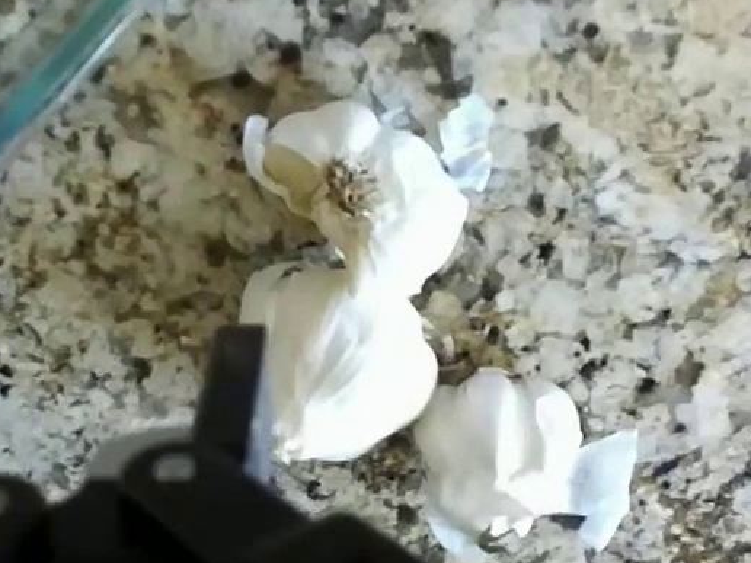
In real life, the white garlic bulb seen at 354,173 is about 6 cm long.
